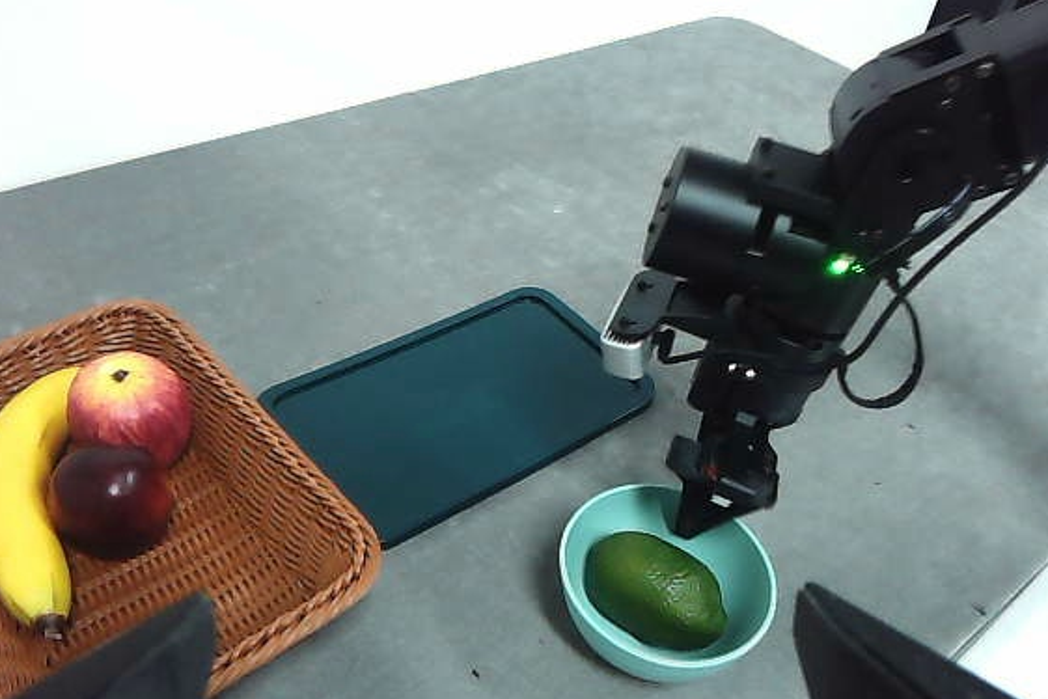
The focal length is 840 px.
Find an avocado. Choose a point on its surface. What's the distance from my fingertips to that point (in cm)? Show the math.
Where the fingertips would meet: at (515, 612), depth ≈ 12.3 cm
Avocado: at (649, 586), depth ≈ 47.3 cm
Ahead = object depth - fingertip depth = 47.3 - 12.3 = 35.0 cm
Right of the fingertips ≈ 7.8 cm
Down from the fingertips ≈ 6.9 cm
Straight-line distance = √(ahead² + right² + down²) = √(35.0² + 7.8² + 6.9²) = 36.5 cm
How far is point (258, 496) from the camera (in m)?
0.514
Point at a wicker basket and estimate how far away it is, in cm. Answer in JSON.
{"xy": [267, 537], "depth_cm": 51.2}
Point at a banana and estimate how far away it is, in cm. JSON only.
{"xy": [23, 556], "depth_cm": 44.7}
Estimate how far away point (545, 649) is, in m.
0.491
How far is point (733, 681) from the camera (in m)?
0.486
